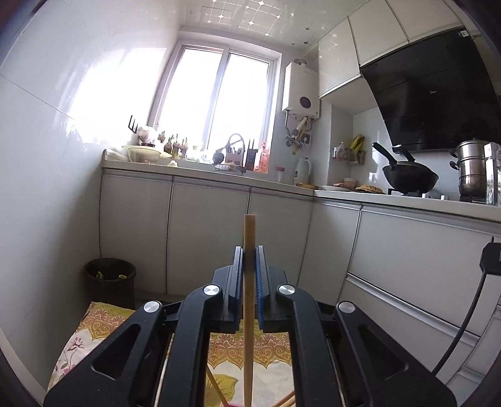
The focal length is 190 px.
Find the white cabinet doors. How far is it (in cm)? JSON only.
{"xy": [207, 238], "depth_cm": 96.5}
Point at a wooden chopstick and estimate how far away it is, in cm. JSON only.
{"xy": [249, 313], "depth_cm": 11.7}
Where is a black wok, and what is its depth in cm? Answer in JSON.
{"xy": [407, 180], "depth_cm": 67.9}
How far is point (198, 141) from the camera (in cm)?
152.6
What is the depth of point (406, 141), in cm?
88.4
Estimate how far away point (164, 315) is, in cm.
6.7
